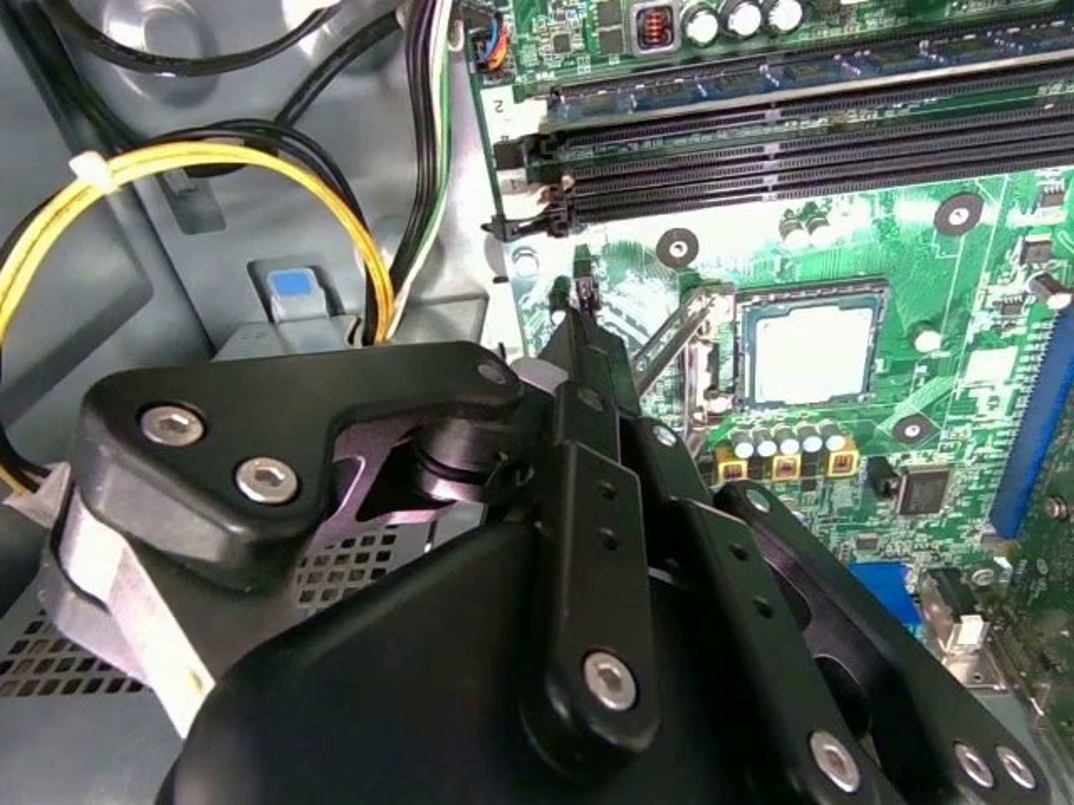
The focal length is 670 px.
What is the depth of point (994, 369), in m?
0.20
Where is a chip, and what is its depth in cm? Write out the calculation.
Position in the image: (923, 490)
Edge pixels: (900, 492), (945, 492)
Span in the image = 945 - 900 = 45 px
Actual span ≈ 1.6 cm
Depth = focal length · actual span / span in the image = 670 · 1.6 / 45 = 23.8 cm
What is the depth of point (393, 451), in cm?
11.5
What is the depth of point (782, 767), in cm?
6.4
